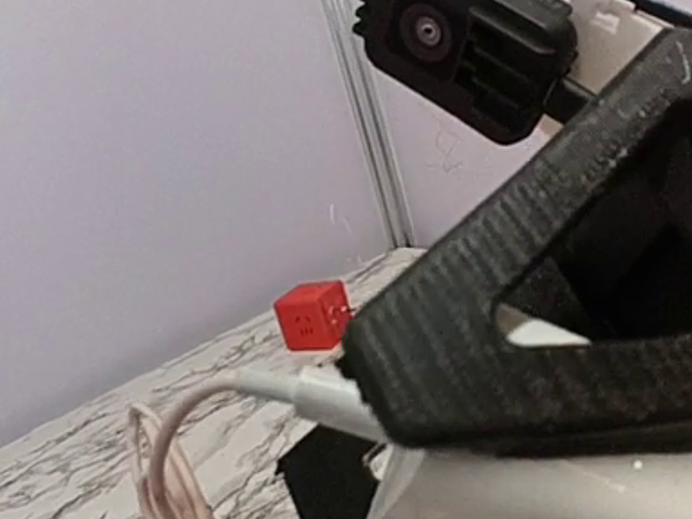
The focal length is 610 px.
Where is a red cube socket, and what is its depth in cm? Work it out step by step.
Location: (313, 313)
Edges: (281, 326), (349, 307)
Span in pixels = sqrt((349 - 281)**2 + (326 - 307)**2) = 71 px
Actual span ~ 7.7 cm
Distance from the camera = focal length * actual span / span in pixels = 610 * 7.7 / 71 = 66.2 cm
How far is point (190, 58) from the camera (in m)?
0.766
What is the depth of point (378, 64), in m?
0.151
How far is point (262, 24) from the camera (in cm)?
82.4
